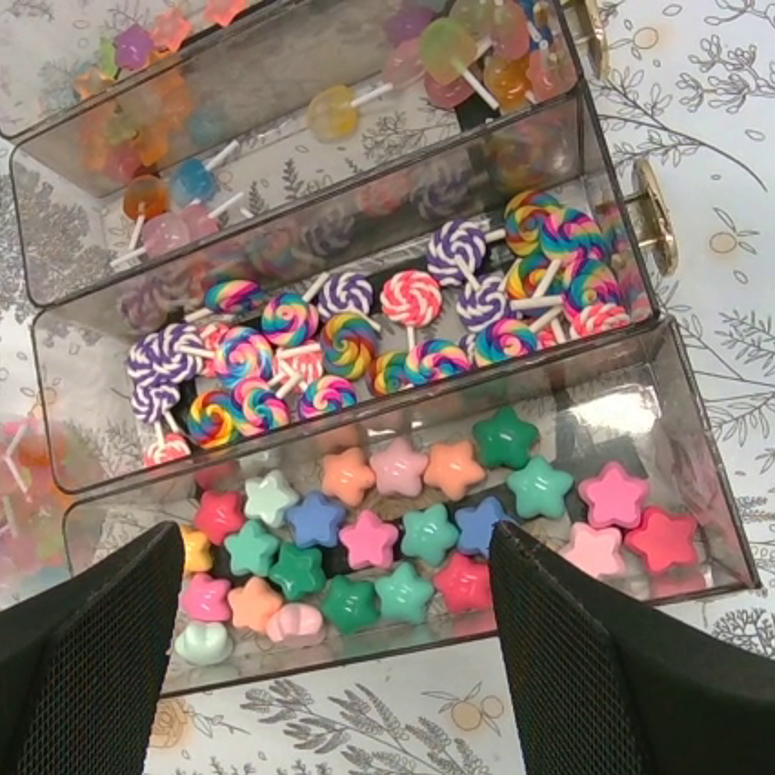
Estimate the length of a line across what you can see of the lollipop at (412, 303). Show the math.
True size ≈ 2.3 cm
Edge pixels: (392, 320), (437, 285)
Size in pixels = √((437 − 392)² + (320 − 285)²) = 57 px
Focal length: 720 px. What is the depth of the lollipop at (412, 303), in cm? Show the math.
Depth = focal length × true size ÷ size in pixels = 720 × 2.3 ÷ 57 = 29.1 cm
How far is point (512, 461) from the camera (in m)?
0.27
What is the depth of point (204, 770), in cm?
31.2
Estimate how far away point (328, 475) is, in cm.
29.0
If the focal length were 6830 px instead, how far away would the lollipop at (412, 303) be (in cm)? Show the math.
Depth = focal length × true size ÷ size in pixels = 6830 × 2.3 ÷ 57 = 275.6 cm
